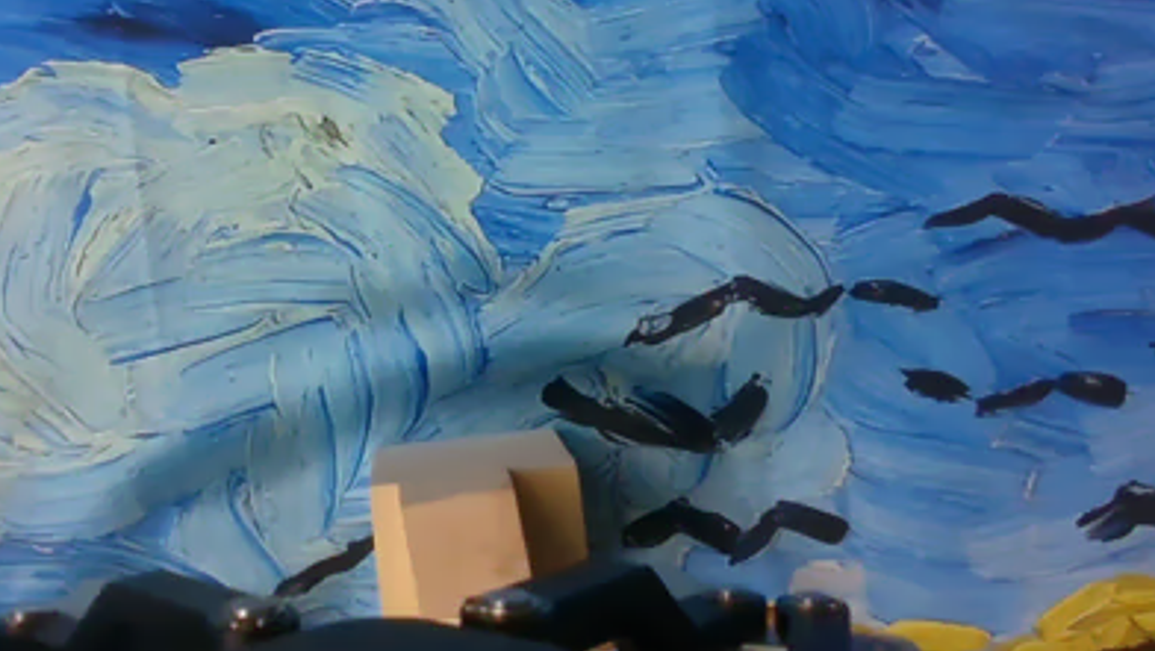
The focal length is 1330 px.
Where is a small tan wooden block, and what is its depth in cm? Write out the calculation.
Pixel: (475, 508)
Endpoints: (374, 539), (582, 517)
Size in pixels = √((582 - 374)² + (539 - 517)²) = 209 px
Physical size ≈ 5.8 cm
Depth = focal length · physical size / size in pixels = 1330 · 5.8 / 209 = 36.9 cm
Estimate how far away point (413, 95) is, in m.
0.425
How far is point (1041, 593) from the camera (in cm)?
42.9
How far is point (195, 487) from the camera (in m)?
0.420
